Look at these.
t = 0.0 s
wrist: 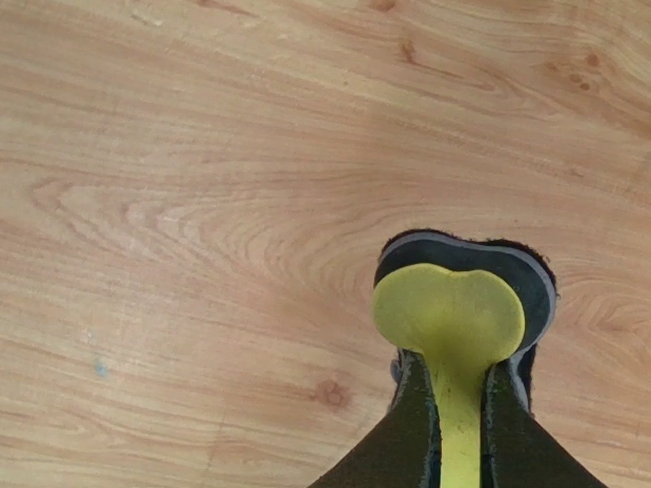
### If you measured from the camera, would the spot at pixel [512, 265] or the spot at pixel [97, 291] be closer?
the spot at pixel [512, 265]

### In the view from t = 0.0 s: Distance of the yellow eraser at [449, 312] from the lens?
approx. 12.9 cm

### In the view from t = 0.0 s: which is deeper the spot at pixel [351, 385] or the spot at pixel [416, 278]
the spot at pixel [351, 385]

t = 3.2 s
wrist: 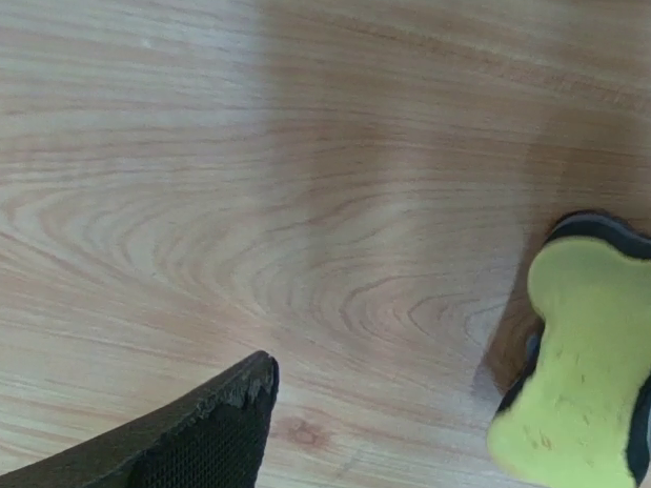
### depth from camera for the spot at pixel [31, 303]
approx. 18.6 cm

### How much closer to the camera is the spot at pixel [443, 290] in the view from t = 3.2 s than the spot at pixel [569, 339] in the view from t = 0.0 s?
12.8 cm

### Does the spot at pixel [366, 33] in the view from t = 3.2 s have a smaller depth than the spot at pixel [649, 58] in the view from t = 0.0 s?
yep

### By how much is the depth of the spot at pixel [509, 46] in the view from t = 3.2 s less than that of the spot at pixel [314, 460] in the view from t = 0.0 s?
16.2 cm

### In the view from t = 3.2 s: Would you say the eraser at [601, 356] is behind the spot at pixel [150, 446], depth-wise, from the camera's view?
yep

